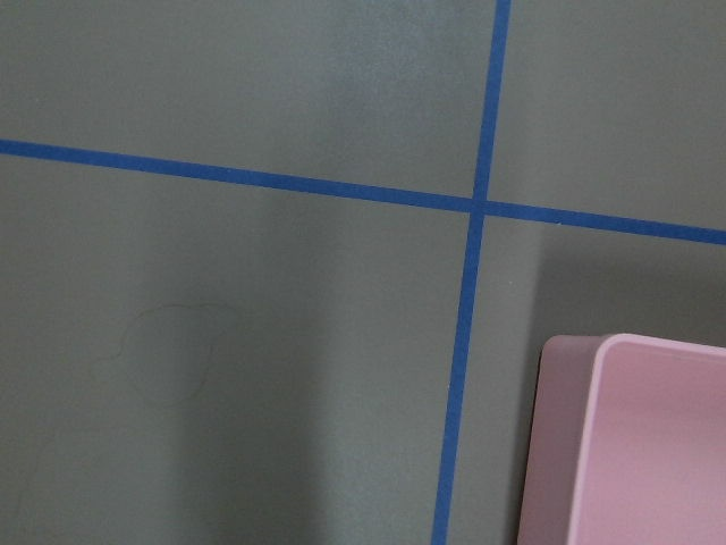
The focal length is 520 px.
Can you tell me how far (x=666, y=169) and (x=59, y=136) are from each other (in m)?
0.416

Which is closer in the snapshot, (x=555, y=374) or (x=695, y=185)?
(x=555, y=374)

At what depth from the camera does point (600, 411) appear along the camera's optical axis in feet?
1.155

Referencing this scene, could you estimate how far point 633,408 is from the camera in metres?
0.352

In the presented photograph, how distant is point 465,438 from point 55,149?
34.2 cm

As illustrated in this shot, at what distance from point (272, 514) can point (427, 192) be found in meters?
0.241

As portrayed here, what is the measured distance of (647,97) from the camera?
1.181 ft

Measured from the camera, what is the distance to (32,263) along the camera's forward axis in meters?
0.357

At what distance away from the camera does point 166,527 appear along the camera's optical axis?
352 mm

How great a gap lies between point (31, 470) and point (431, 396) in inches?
10.84

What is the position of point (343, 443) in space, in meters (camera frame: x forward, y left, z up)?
(0.354, 0.014, -0.116)

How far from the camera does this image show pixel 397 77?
14.17 inches

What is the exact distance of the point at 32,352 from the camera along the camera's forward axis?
0.355m

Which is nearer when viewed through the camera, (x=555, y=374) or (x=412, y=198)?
(x=555, y=374)

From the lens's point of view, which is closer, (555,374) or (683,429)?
(555,374)

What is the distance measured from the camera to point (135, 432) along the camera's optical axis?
35.4 centimetres

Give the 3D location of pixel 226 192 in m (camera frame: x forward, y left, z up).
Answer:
(0.358, 0.094, 0.053)

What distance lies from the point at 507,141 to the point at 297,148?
0.471 ft

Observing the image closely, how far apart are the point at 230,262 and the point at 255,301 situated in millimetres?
31

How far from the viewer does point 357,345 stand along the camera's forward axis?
355 mm

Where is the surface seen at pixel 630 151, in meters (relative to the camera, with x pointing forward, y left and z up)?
(0.359, -0.182, 0.082)
